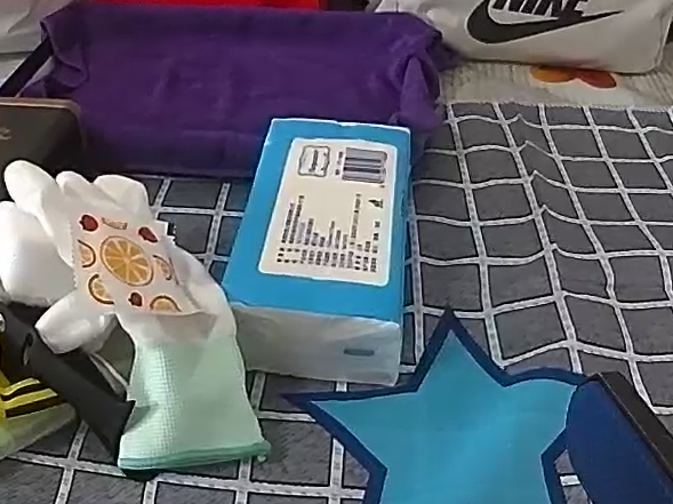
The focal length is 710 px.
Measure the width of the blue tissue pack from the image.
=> 3.5 inches
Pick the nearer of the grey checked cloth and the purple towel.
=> the grey checked cloth
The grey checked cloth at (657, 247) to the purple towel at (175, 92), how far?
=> 15.5 inches
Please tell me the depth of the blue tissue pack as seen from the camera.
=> 13.3 inches
